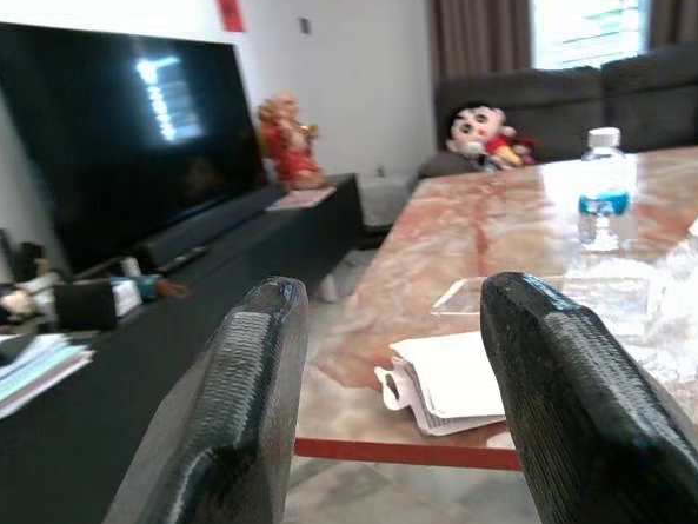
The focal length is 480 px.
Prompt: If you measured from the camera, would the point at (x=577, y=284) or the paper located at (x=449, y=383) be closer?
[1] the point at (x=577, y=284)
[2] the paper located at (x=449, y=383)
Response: 2

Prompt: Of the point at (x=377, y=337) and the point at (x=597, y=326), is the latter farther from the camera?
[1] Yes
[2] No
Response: 2

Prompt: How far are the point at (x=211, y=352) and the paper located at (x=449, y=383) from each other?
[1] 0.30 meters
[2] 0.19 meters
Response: 1

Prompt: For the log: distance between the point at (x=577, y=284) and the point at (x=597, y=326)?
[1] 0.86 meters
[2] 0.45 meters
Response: 2

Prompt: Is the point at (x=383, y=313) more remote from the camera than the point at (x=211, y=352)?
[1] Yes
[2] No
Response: 1

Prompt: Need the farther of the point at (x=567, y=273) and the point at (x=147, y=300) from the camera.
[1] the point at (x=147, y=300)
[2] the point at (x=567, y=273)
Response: 1

